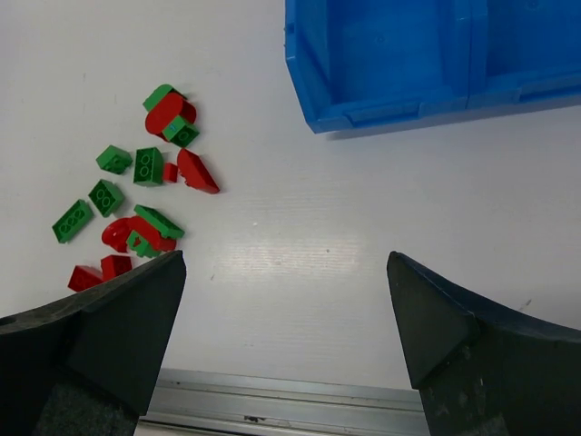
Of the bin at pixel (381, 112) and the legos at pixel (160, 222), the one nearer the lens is the bin.
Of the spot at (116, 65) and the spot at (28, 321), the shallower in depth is the spot at (28, 321).
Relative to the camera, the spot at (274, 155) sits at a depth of 428mm.
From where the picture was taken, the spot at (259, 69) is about 457mm away.
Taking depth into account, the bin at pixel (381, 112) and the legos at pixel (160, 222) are 285mm apart.
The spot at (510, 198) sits 336mm from the camera.
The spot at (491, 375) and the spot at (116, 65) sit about 633mm from each other.
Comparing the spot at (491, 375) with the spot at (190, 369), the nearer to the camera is the spot at (491, 375).
